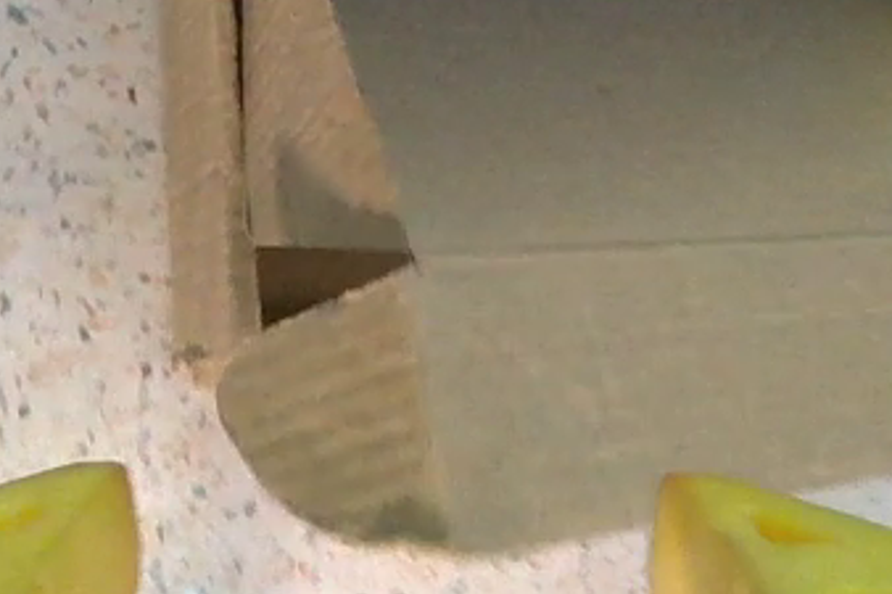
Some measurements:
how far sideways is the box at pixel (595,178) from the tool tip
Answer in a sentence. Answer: I need to move sideways to line up with the box at pixel (595,178), and the move is 3 cm to the right.
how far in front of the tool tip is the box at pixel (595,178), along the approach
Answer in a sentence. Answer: Depth-wise, along the approach, the box at pixel (595,178) lies in front of the fingers by 8 cm.
